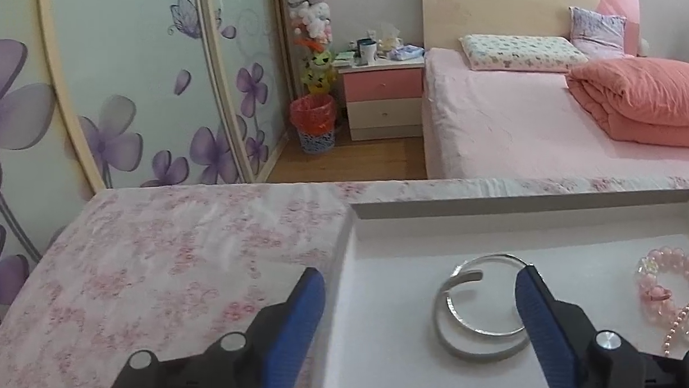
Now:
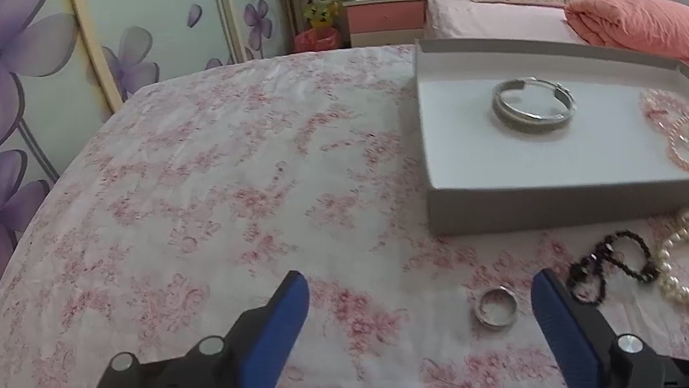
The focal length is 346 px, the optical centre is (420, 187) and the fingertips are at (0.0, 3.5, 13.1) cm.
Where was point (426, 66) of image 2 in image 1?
[364, 234]
